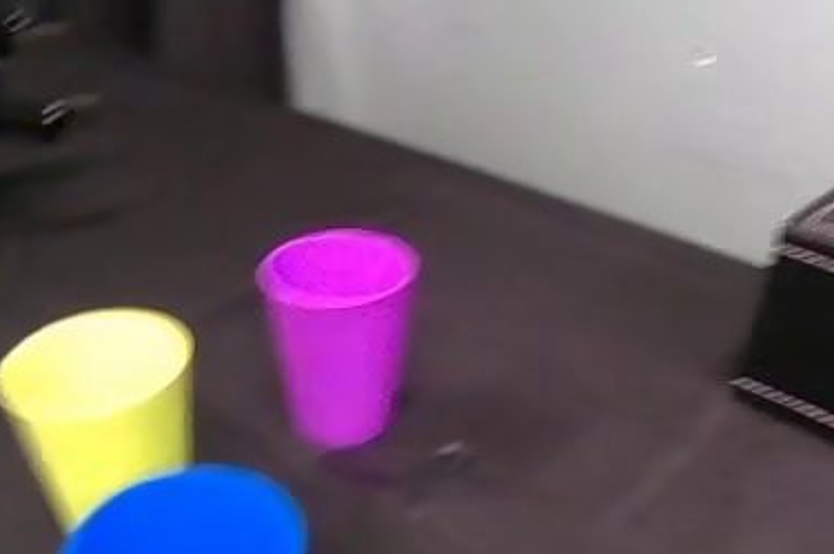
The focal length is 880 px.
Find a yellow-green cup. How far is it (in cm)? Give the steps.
Position in the image: (94, 388)
Endpoints: (20, 447), (192, 359)
Apparent span = sqrt((192 - 20)^2 + (447 - 359)^2) = 193 px
True span: about 6.6 cm
Distance = focal length * true span / apparent span = 880 * 6.6 / 193 = 30.1 cm
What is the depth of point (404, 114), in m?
1.073
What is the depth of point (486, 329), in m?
0.483
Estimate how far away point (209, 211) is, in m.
0.600
